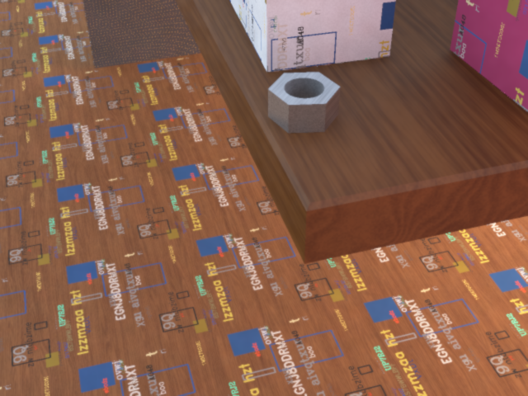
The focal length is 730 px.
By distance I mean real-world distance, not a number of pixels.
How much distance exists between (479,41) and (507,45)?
0.78 inches

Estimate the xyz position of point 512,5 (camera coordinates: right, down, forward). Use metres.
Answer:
(0.102, -0.079, 0.299)

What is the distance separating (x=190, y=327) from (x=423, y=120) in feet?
3.815

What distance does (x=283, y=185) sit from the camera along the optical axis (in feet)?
0.934

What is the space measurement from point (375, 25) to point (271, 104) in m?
0.072

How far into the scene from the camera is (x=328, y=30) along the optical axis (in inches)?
12.93

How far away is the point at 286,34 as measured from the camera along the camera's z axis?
324 millimetres

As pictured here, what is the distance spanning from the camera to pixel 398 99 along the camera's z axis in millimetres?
315

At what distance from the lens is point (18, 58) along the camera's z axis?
227.8 cm

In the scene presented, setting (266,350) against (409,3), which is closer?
(409,3)

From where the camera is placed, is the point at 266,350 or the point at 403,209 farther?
the point at 266,350

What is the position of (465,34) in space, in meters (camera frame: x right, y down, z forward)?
(0.093, -0.075, 0.334)

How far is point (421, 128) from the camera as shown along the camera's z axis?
29.8 centimetres

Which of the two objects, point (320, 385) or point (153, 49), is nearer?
point (320, 385)

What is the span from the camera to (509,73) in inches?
12.24

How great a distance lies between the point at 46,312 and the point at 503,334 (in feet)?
2.932

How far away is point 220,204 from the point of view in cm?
170.5
